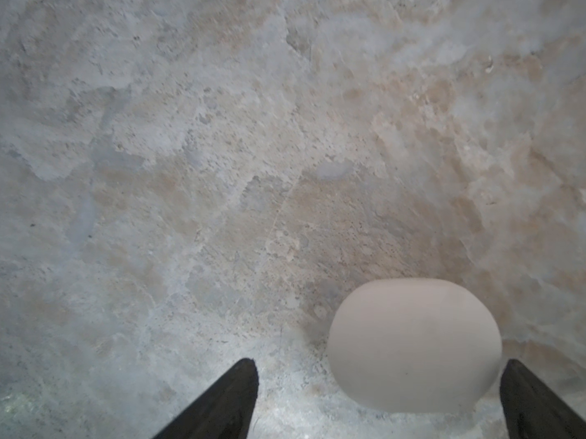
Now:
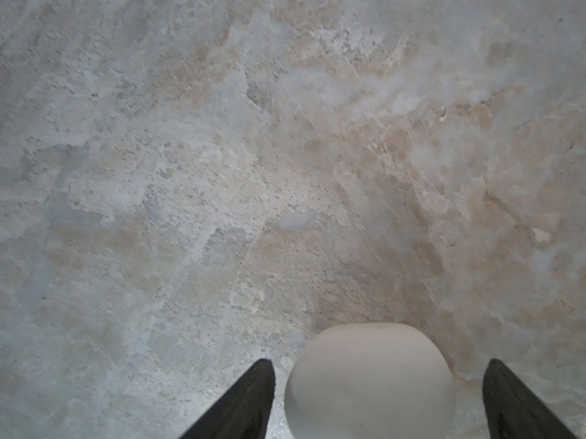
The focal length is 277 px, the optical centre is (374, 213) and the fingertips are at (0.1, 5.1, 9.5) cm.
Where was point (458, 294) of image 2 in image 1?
[496, 253]
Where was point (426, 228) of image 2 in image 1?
[466, 184]
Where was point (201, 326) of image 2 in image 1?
[238, 271]
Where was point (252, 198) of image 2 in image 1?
[289, 147]
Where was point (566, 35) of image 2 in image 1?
out of view
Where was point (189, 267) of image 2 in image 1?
[226, 213]
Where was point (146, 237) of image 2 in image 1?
[185, 182]
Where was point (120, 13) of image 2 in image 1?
out of view
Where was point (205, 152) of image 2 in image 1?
[244, 99]
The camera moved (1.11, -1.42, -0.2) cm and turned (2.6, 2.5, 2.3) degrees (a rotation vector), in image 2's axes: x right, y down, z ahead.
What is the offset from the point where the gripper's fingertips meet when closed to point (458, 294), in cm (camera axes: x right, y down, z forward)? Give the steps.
Same point in image 1: (496, 253)
Lens distortion: small, but non-square pixels can throw off triangulation
Depth by eye: about 12.3 cm
Right of the camera: about 3.7 cm
Down from the camera: about 3.4 cm
Offset = (right, down, depth) - fingertips = (3.7, 3.4, 12.3) - (0.1, 5.1, 9.5) = (3.6, -1.7, 2.8) cm
Is that point where the fingertips would close? no
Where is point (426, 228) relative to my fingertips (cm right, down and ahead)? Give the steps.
Same point in image 1: (466, 184)
Lens distortion: small
Corrected for the turn = (466, 184) rotated by (-2.6, -2.5, -2.3) degrees = (451, 194)
Shift in y = 194 - 228 = -34 px
Pixels from centre = 194 - 213 = -19 px
Depth = (focal length * move down - pixels from centre * move ahead) / shift = (277 * (-1.42) - (-19) * (-0.2)) / (-34) = (-393.34 - 3.8) / (-34) = -397.14 / (-34) = 11.7 cm
Right of the camera = (x - centre x) * depth / focal length = (426 - 374) * 11.7 / 277 = 2.2 cm
Down from the camera = (y - centre y) * depth / focal length = (228 - 213) * 11.7 / 277 = 0.6 cm
Offset = (right, down, depth) - fingertips = (2.2, 0.6, 11.7) - (0.1, 5.1, 9.5) = (2.1, -4.5, 2.2) cm
Is that point where the fingertips would close? no
